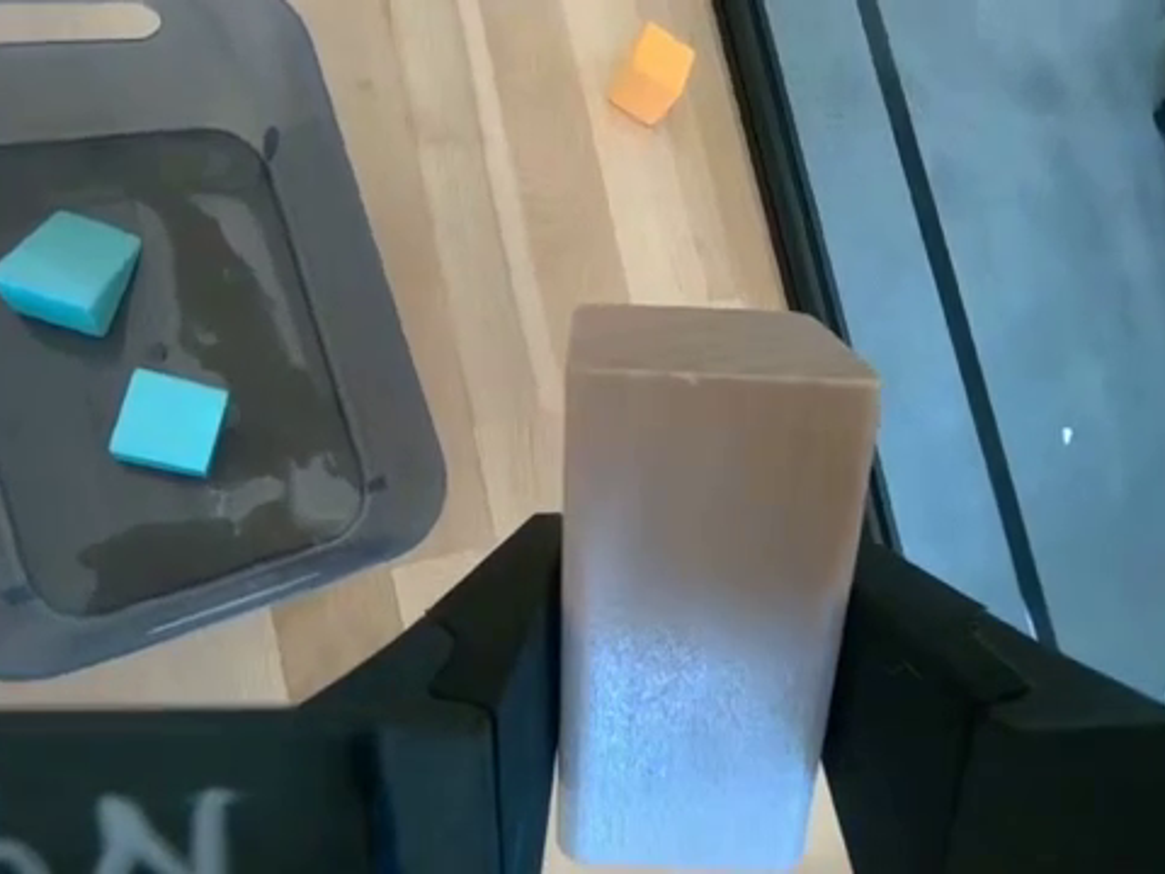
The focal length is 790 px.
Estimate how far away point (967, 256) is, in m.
1.864
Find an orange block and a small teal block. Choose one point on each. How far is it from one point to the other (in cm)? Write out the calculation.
Orange block: at (651, 76), depth ≈ 39.2 cm
Small teal block: at (64, 277), depth ≈ 26.0 cm
Difference across the image ≈ 24.3 cm
Depth difference = 39.2 - 26.0 = 13.2 cm
Straight-line distance = sqrt(difference across the image^2 + depth difference^2) = sqrt(24.3^2 + 13.2^2) = 27.7 cm
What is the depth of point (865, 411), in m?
0.072
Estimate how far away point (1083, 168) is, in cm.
213.9
